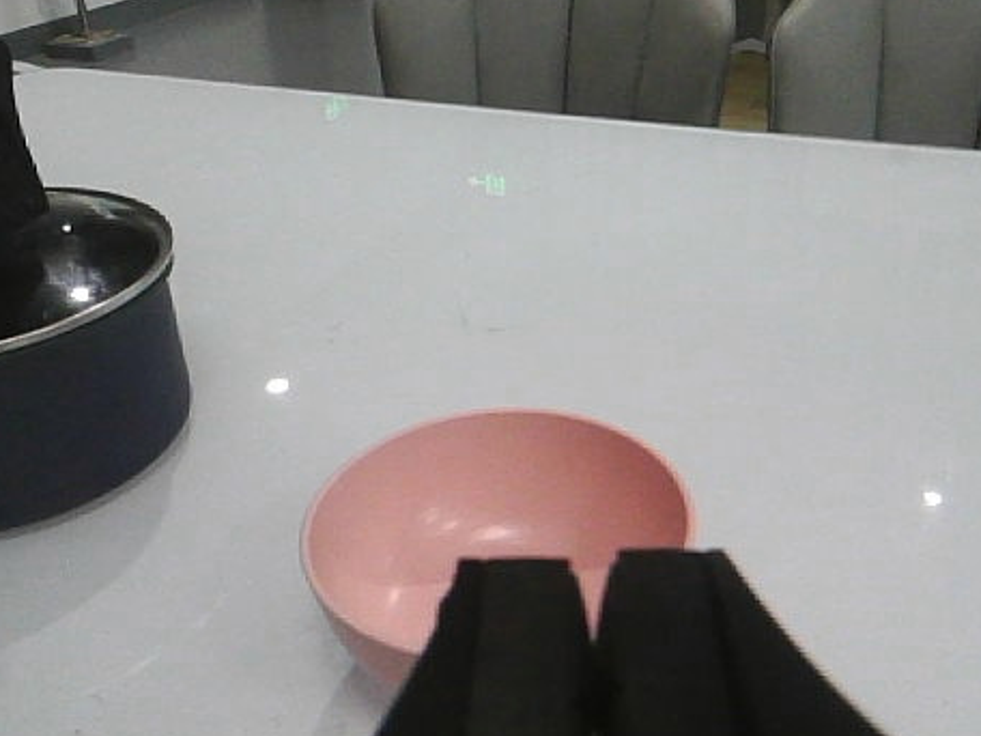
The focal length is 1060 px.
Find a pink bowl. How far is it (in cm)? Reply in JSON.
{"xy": [504, 483], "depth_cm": 42.7}
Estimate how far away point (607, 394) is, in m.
0.544
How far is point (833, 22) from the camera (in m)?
1.212
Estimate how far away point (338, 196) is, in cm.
78.8
